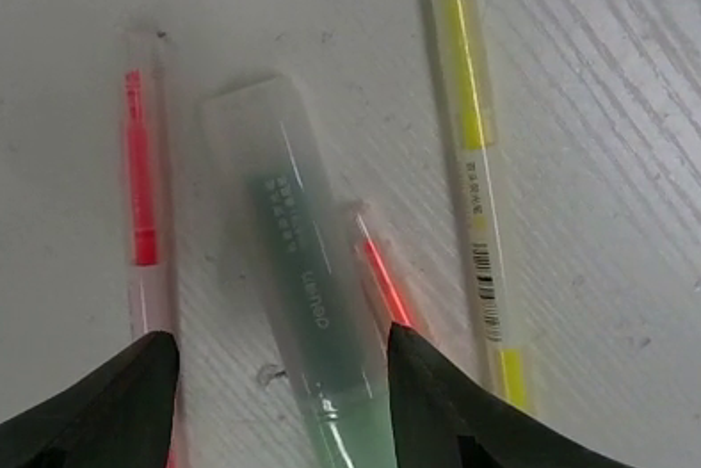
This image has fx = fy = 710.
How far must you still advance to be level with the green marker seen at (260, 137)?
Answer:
4 centimeters.
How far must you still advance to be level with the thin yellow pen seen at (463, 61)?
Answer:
5 centimeters.
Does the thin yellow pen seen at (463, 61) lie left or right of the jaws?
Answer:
Confirmed: right.
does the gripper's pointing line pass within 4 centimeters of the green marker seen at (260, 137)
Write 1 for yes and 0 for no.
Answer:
1
